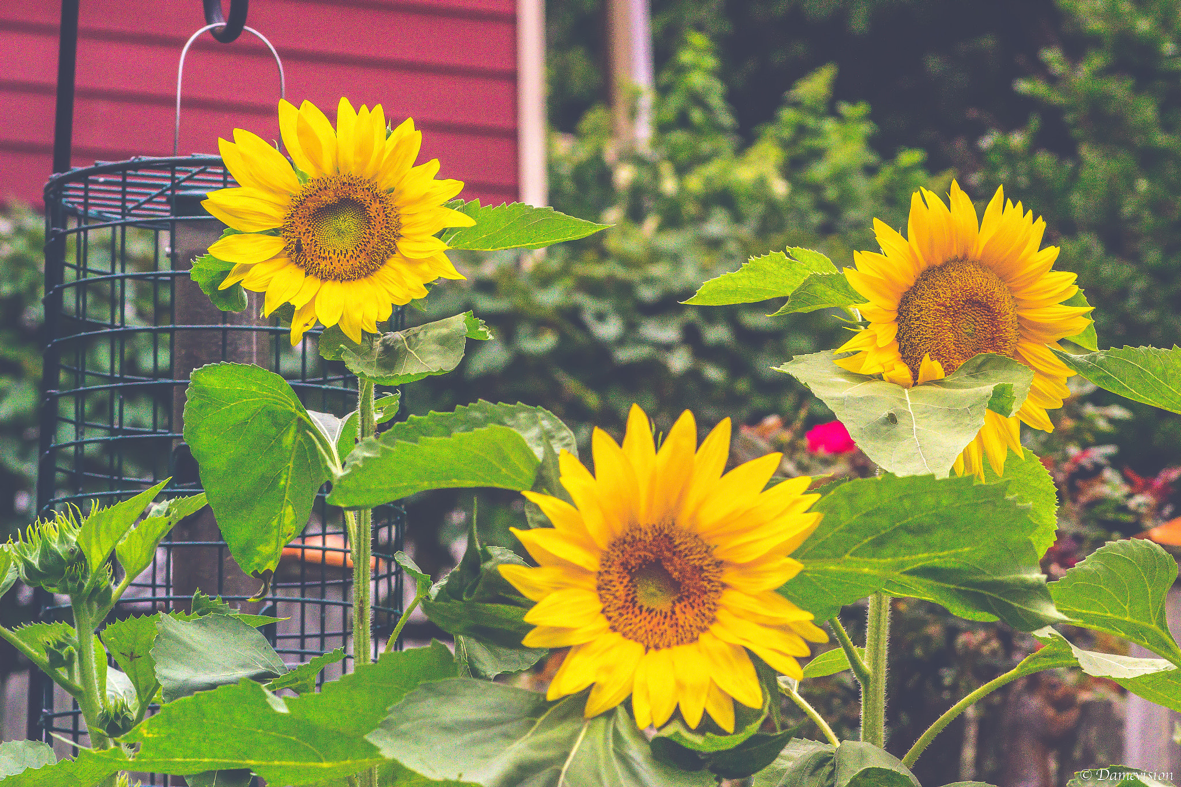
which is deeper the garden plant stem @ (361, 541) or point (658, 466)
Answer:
the garden plant stem @ (361, 541)
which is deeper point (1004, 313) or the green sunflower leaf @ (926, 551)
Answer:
point (1004, 313)
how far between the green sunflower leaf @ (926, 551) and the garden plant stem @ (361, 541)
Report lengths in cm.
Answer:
34 centimeters
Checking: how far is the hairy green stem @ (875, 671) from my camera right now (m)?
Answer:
0.95 meters
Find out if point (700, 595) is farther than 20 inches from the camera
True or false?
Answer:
true
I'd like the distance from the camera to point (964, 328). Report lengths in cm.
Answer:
97 centimeters
